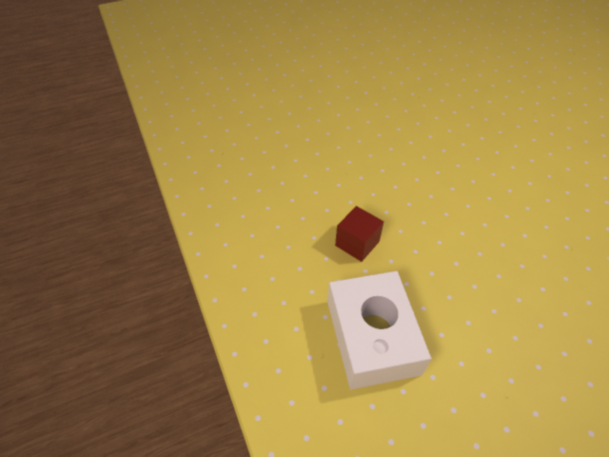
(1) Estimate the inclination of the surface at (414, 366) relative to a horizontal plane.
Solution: About 89°.
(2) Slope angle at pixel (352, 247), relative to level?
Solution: About 90°.
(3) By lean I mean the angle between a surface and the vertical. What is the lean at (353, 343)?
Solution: About 90°.
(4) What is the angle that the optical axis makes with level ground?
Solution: About 51°.
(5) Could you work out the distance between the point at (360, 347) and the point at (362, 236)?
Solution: About 4 in.
